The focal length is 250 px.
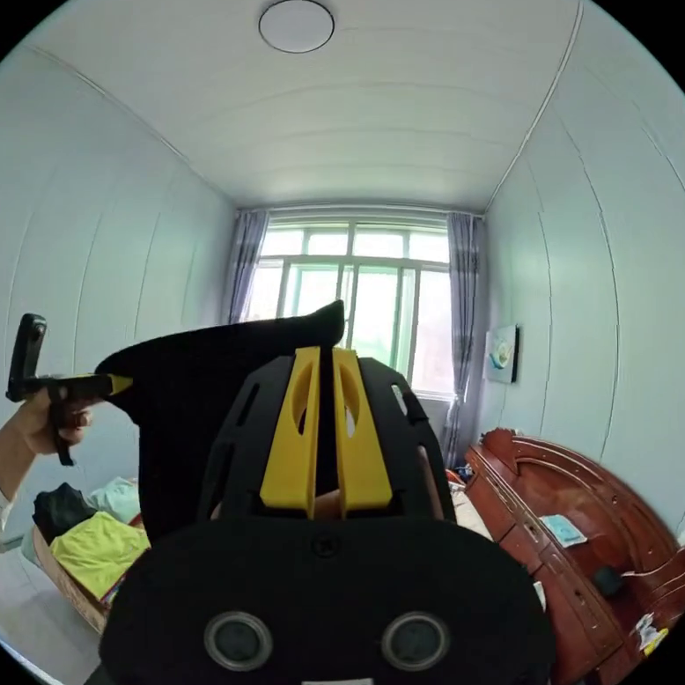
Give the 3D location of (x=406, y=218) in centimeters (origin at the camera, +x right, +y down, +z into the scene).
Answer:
(74.6, -144.1, 265.4)

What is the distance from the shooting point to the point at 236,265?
9.448ft

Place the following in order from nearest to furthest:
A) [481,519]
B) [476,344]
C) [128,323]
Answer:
1. [481,519]
2. [128,323]
3. [476,344]

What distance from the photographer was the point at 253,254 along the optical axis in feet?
9.384

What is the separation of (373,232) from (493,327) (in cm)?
171.3

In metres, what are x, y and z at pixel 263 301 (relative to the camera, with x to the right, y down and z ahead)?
(-0.997, -0.530, 3.042)

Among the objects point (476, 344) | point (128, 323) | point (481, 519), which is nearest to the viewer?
point (481, 519)

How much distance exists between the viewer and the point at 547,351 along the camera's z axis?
1.330 metres

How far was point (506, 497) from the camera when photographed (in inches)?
45.91

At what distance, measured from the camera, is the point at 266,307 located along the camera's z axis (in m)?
3.025

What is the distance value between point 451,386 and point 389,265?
147.5cm

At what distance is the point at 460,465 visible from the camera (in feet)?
7.299

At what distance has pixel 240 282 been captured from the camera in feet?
9.428

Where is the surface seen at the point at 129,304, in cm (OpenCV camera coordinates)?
(-184.4, -37.1, 166.6)

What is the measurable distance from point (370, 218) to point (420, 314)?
127.0 cm

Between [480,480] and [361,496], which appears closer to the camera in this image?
[361,496]

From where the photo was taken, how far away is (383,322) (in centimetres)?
268.5

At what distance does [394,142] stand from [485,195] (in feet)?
3.800

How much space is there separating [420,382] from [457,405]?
0.456 metres

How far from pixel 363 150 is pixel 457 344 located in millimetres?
2086

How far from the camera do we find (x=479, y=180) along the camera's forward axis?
198.0 cm

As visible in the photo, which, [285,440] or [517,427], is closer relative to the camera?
[285,440]
